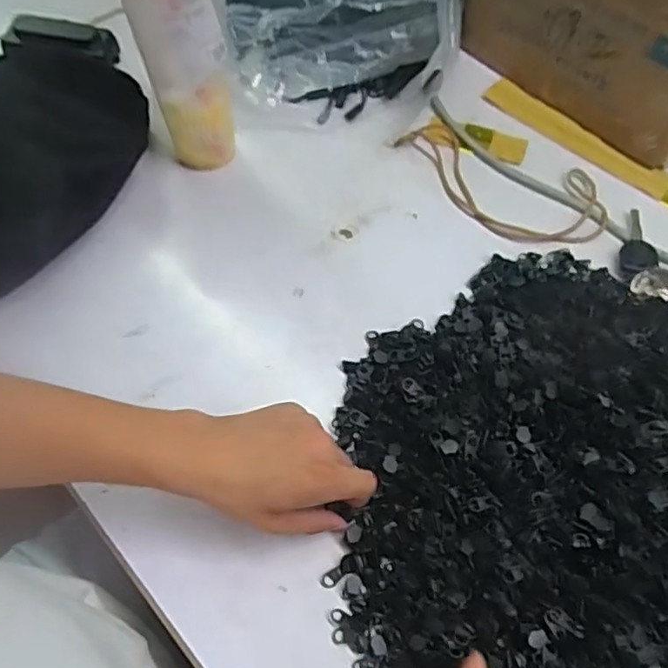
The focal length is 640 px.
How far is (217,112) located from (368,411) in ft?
0.950

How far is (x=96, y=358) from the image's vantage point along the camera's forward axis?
51.8 cm

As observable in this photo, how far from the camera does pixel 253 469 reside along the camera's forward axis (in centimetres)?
38.3

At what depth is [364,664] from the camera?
1.264ft

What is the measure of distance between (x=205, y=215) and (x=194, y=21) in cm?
15.6

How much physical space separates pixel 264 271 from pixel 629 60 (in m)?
0.367

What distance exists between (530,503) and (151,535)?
0.264 m

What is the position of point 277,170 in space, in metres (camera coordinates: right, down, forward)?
(-0.050, -0.146, 0.624)

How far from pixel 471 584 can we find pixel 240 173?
42.3 centimetres

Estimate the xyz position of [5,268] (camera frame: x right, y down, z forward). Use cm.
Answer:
(-27.3, -4.9, 55.7)

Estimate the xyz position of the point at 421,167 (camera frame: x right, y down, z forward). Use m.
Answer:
(0.086, -0.153, 0.635)

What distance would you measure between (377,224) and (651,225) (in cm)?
24.7

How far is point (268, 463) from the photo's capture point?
0.384 m

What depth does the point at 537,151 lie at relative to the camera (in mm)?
641

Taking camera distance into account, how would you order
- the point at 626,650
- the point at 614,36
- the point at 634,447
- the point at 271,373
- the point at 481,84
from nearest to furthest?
the point at 626,650 → the point at 634,447 → the point at 271,373 → the point at 614,36 → the point at 481,84

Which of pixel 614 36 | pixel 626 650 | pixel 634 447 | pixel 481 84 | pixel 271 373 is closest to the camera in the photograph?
pixel 626 650

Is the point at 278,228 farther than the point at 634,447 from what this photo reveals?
Yes

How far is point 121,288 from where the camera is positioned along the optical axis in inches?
21.62

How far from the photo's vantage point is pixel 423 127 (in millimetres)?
642

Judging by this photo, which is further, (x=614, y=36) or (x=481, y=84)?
(x=481, y=84)

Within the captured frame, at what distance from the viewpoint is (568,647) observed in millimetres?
371

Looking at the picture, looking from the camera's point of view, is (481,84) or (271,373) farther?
(481,84)

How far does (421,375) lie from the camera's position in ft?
1.591
